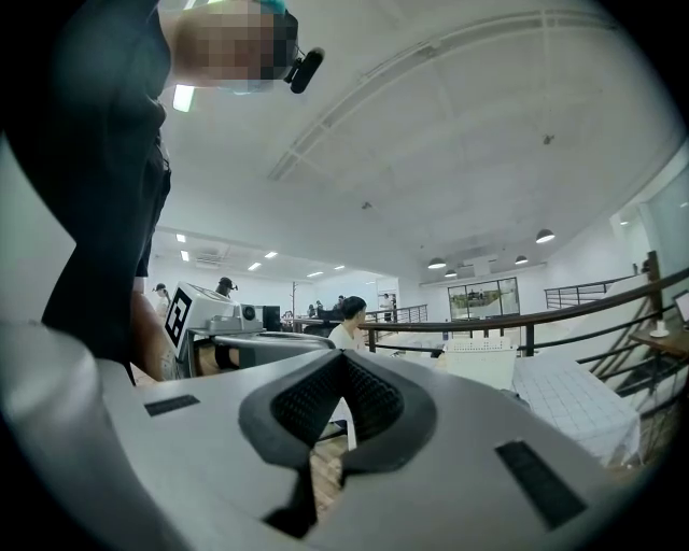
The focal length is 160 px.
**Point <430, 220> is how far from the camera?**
4.58m

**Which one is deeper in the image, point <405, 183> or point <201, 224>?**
point <405, 183>

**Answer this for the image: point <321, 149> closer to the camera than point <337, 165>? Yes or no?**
yes

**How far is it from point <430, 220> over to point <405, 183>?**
1.92m

